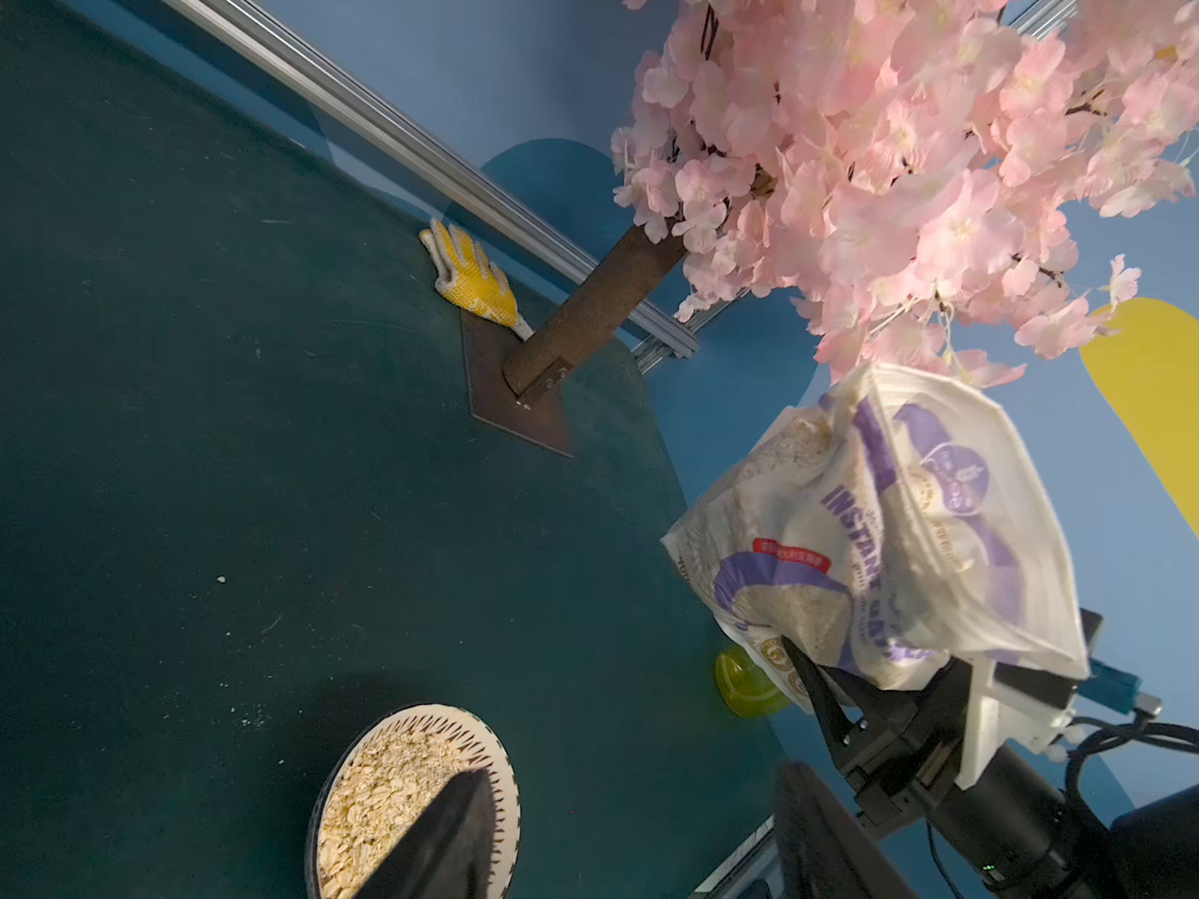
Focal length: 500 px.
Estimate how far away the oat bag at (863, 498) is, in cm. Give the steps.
Actual span: about 13.2 cm
Opposite edges: (850, 374), (885, 688)
Span in pixels = sqrt((885 - 850)^2 + (688 - 374)^2) = 316 px
Depth = focal length * actual span / span in pixels = 500 * 13.2 / 316 = 20.9 cm
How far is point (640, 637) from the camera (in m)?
0.55
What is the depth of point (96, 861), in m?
0.20
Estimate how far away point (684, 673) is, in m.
0.58
